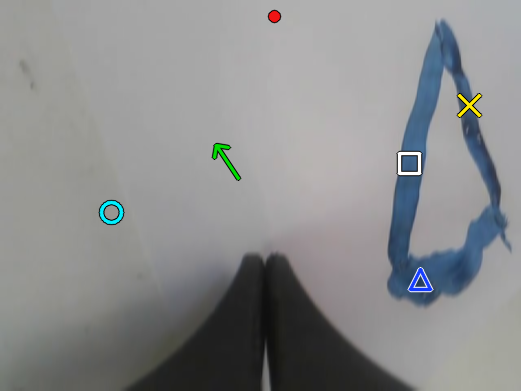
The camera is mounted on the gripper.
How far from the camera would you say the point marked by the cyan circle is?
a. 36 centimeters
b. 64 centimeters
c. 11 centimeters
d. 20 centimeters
c.
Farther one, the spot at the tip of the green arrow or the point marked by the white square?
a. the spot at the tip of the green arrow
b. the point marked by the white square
b.
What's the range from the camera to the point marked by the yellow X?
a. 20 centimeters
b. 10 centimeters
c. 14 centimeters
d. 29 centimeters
a.
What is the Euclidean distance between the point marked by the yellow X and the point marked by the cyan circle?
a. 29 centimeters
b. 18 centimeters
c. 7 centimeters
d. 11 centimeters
b.
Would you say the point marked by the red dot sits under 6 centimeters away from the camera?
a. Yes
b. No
b.
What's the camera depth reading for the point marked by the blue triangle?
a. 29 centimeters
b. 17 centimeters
b.
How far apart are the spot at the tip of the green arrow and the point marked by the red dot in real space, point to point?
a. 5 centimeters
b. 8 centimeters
a.
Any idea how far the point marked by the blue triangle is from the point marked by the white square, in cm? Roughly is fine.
5 centimeters.
